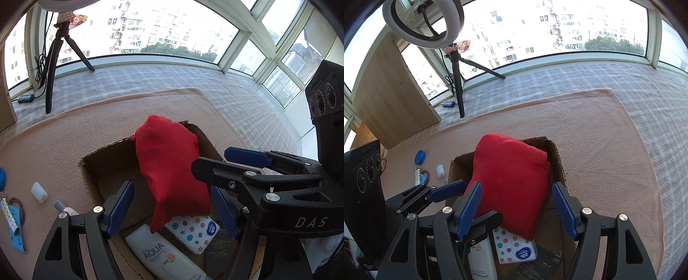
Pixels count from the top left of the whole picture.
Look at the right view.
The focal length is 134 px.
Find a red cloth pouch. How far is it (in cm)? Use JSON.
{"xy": [512, 185], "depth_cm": 14.5}
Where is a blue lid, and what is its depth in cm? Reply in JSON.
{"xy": [420, 157], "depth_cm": 32.9}
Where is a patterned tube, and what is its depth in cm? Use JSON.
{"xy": [417, 177], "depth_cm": 28.5}
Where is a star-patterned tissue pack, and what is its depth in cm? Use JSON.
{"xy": [514, 247], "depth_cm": 14.2}
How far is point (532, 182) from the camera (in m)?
0.148
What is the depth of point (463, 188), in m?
0.164
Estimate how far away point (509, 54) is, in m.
0.383
